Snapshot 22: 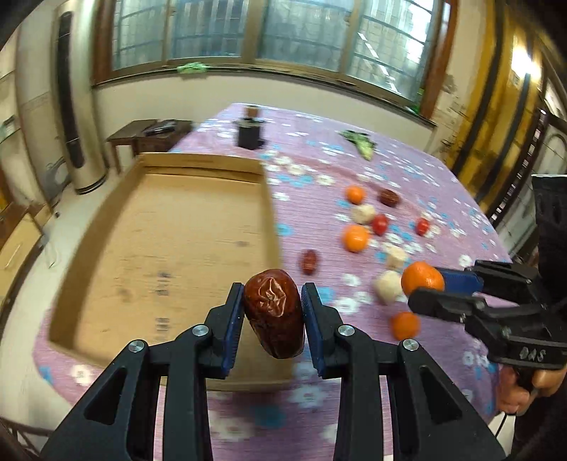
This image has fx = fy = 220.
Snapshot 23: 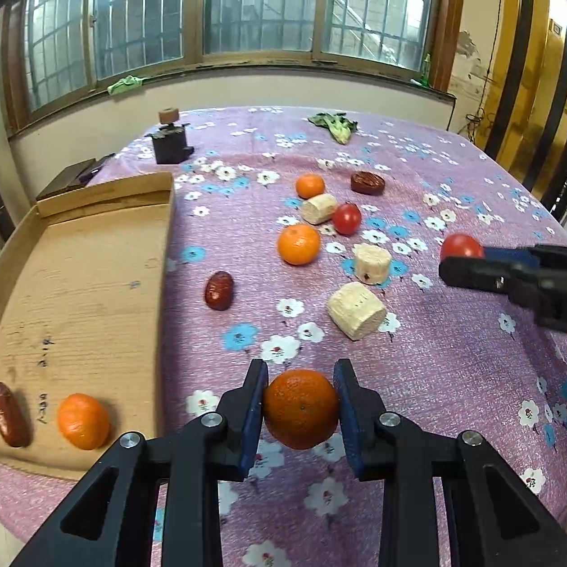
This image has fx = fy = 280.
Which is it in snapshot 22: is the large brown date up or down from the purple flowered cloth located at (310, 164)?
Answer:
down
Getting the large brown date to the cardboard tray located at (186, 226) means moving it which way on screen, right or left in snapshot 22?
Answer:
left
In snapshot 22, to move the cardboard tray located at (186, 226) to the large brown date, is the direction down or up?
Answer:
down
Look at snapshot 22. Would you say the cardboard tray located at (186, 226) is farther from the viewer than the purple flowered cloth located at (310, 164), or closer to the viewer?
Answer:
closer
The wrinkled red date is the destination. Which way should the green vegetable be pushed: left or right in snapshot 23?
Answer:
left
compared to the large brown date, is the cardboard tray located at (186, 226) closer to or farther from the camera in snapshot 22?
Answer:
farther
